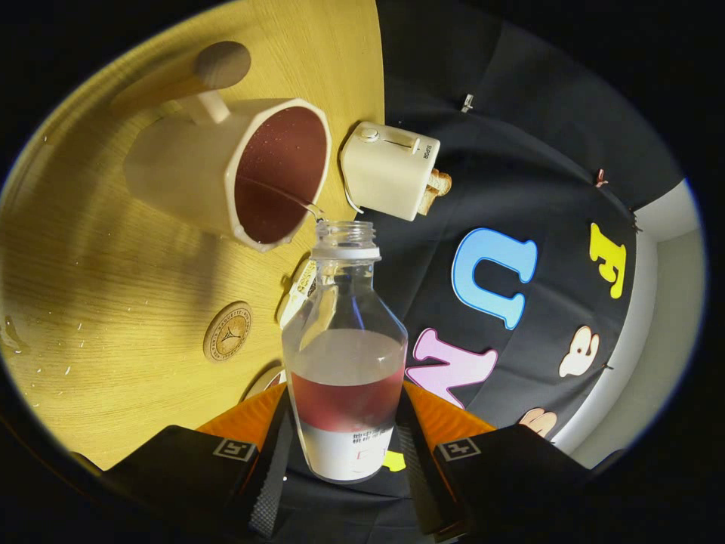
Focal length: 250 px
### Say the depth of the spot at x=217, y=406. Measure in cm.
25.5 cm

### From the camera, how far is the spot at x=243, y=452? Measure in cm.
5.6 cm

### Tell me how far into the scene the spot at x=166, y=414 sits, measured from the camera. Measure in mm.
157 mm

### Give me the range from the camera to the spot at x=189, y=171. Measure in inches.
2.5 in

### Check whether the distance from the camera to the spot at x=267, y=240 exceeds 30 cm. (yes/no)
no

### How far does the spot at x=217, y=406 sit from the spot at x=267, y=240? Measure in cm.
31.7 cm

